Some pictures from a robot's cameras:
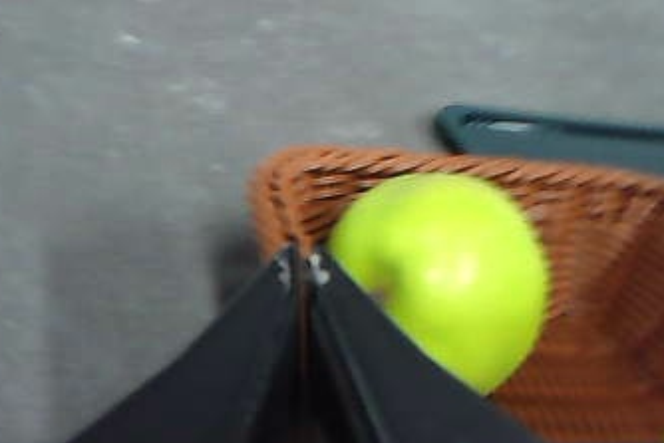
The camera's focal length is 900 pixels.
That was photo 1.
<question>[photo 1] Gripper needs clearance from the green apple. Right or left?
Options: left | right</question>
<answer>left</answer>
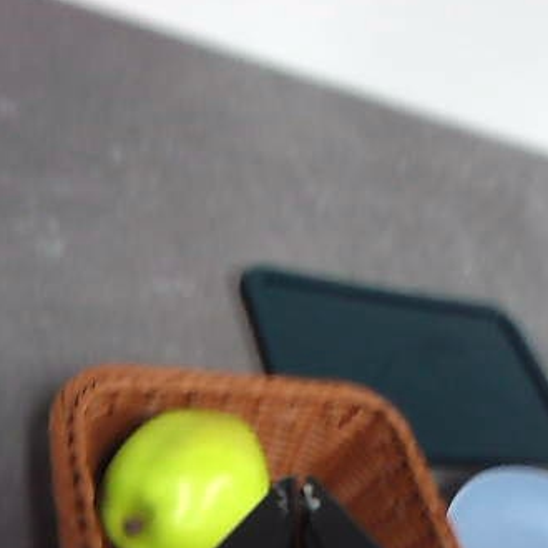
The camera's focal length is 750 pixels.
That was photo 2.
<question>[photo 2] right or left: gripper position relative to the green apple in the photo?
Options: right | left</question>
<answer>right</answer>
